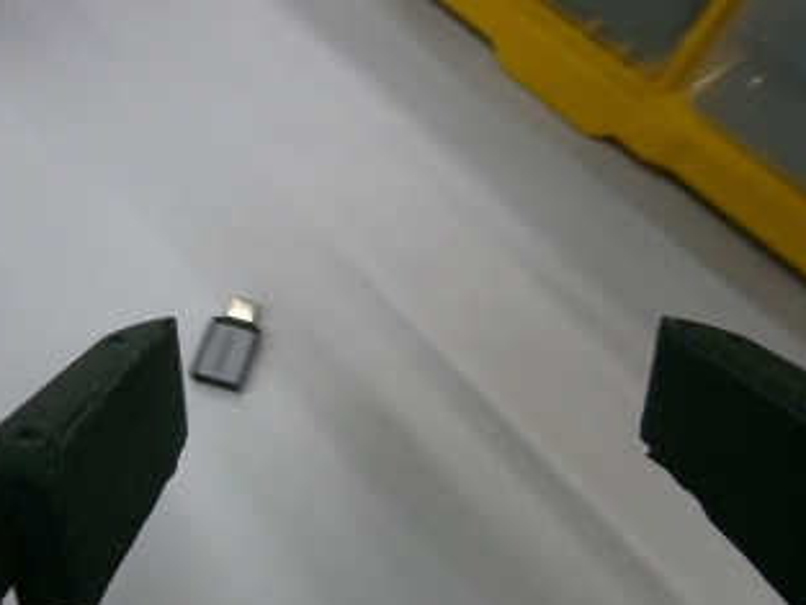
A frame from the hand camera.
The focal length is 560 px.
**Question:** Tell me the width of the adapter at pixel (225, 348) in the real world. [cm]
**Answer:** 1.5 centimeters

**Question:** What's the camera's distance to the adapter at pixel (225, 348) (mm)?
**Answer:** 154 millimeters

